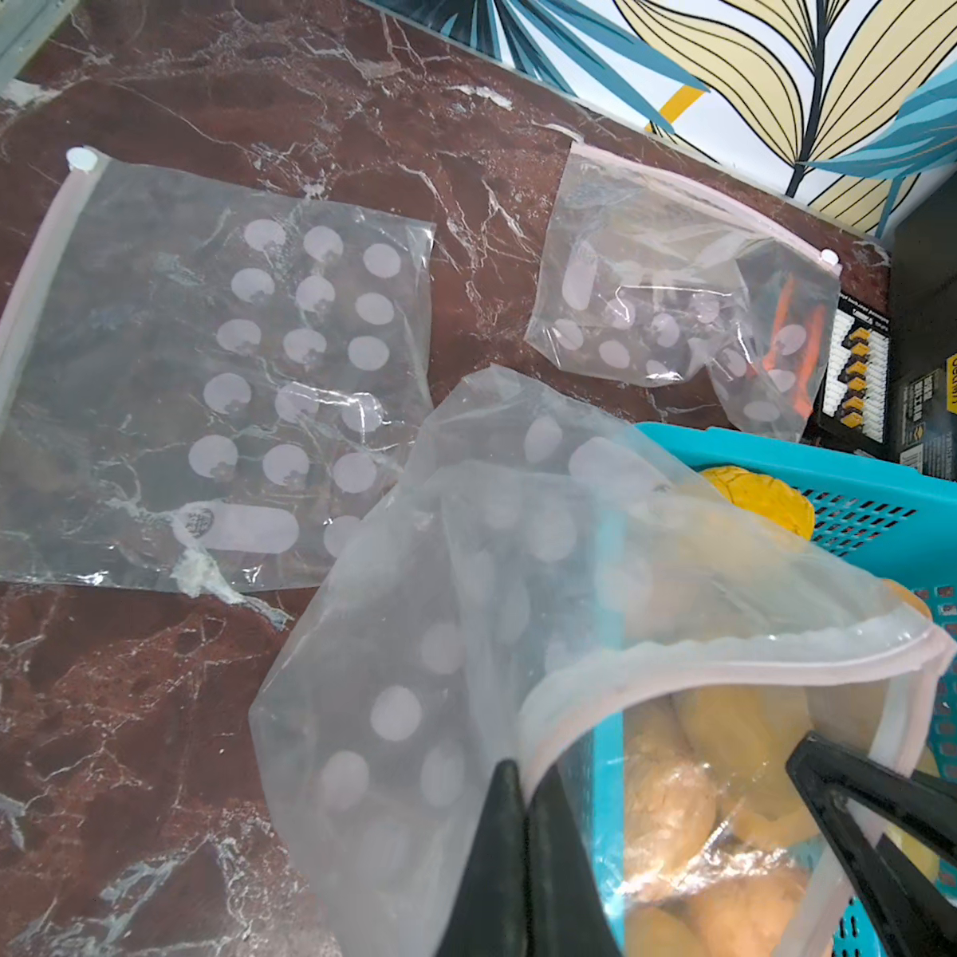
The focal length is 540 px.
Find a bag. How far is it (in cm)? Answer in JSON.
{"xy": [198, 410], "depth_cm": 31.7}
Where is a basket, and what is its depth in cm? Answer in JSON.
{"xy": [911, 526], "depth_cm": 33.5}
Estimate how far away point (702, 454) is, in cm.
27.7
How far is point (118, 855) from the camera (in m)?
0.247
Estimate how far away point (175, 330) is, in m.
0.328
